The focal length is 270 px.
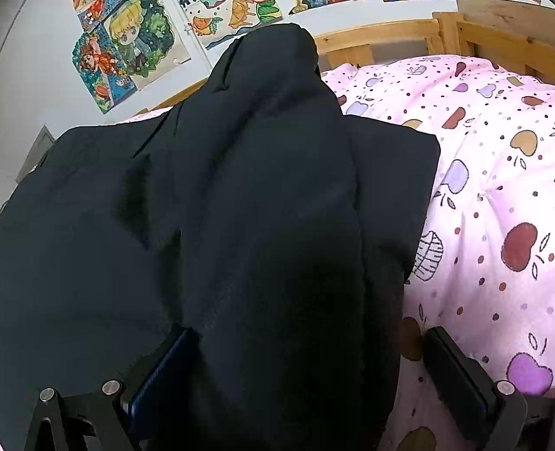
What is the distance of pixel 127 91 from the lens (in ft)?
2.699

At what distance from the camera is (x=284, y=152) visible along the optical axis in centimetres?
11.0

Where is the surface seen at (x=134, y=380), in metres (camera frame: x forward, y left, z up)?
(0.063, 0.045, -0.045)

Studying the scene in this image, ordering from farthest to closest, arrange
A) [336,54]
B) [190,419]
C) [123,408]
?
[336,54] > [190,419] > [123,408]

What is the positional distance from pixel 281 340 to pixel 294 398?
1.9 cm

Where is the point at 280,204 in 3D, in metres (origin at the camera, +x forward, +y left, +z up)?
(0.100, -0.001, 0.008)

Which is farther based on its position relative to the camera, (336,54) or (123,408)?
(336,54)

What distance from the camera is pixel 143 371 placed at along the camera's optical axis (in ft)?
0.224

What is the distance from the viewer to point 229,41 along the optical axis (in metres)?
0.669

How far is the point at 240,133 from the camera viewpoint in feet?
0.400

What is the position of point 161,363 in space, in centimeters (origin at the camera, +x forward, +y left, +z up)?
(7.4, 4.0, -4.4)

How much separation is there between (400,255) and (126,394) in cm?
10.7

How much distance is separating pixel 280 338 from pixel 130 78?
1.075 metres

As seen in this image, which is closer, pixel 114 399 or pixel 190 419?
pixel 114 399

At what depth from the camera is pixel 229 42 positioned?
0.671 meters

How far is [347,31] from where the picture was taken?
0.548 meters

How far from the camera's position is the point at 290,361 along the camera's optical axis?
0.074 m

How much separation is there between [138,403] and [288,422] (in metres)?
0.046

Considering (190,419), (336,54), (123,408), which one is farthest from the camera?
(336,54)

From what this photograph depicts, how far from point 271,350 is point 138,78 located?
41.44 inches

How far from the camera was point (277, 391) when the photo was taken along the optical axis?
0.231 ft
